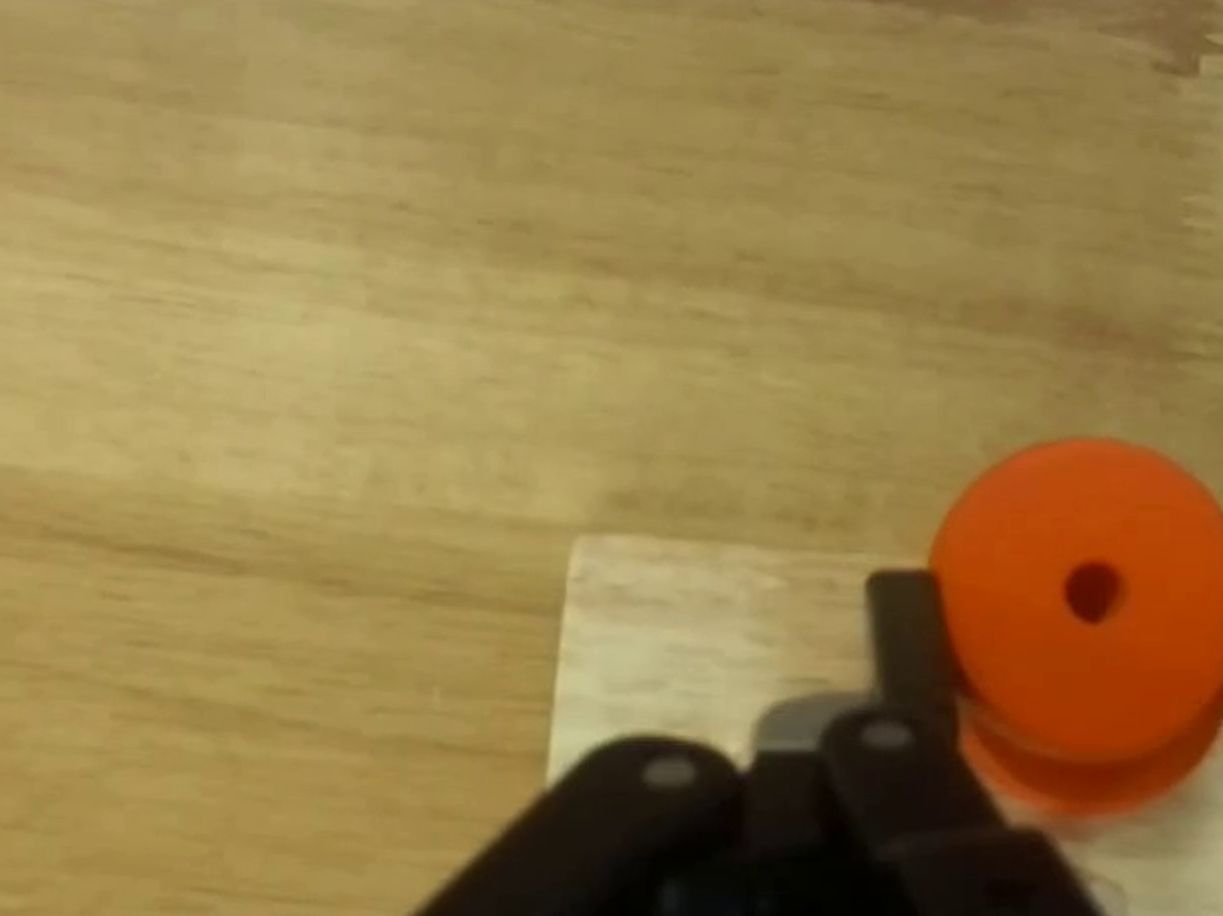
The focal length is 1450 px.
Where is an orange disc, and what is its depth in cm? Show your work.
Pixel: (1089, 550)
Endpoints: (1065, 440), (1133, 805)
Size in the image = √((1133 - 1065)² + (805 - 440)²) = 371 px
Real size ≈ 4.3 cm
Distance from the camera = focal length × real size / size in the image = 1450 × 4.3 / 371 = 16.8 cm
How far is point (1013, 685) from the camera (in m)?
0.161
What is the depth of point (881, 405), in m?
0.207
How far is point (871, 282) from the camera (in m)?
0.210
